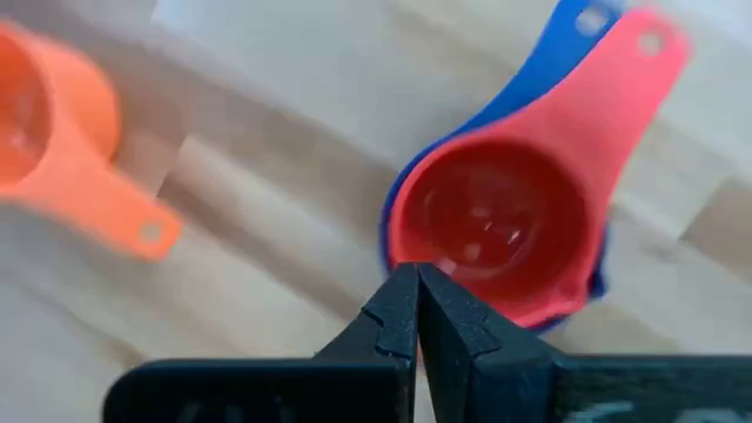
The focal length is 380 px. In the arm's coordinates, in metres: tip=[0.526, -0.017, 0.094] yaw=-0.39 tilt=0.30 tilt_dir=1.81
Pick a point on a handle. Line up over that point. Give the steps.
Handle: pixel (74, 187)
Where the gripper would land: (432, 237)
Offset right in the picture ≈ -0.163 m
Offset up in the picture ≈ 0.022 m
Picture right, in the arm's axes = (cos(yaw), sin(yaw)) = (cos(-0.39), sin(-0.39)) = (0.925, -0.380)
Picture up, in the arm's axes = (-sin(yaw), cos(yaw)) = (0.380, 0.925)
Move = offset right * picture right + offset up * picture up = -0.163 * (0.925, -0.380) + 0.022 * (0.380, 0.925) = (-0.142, 0.082) m
Target = tip + move = (0.526, -0.017) + (-0.142, 0.082) = (0.384, 0.065) m
Distance to move = sqrt((-0.142)^2 + 0.082^2) = 0.164 m
Lined up before the move (within 0.02 m)? 0.164 >= 0.02, so no
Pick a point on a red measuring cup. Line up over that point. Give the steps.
Red measuring cup: pixel (499, 212)
Where the gripper would land: (432, 237)
Offset right in the picture ≈ 0.030 m
Offset up in the picture ≈ 0.012 m
Picture right, in the arm's axes = (cos(yaw), sin(yaw)) = (cos(-0.39), sin(-0.39)) = (0.925, -0.380)
Picture up, in the arm's axes = (-sin(yaw), cos(yaw)) = (0.380, 0.925)
Move = offset right * picture right + offset up * picture up = 0.030 * (0.925, -0.380) + 0.012 * (0.380, 0.925) = (0.032, 0.000) m
Target = tip + move = (0.526, -0.017) + (0.032, 0.000) = (0.558, -0.017) m
Distance to move = sqrt(0.032^2 + 0.000^2) = 0.032 m
Lined up before the move (within 0.02 m)? 0.032 >= 0.02, so no
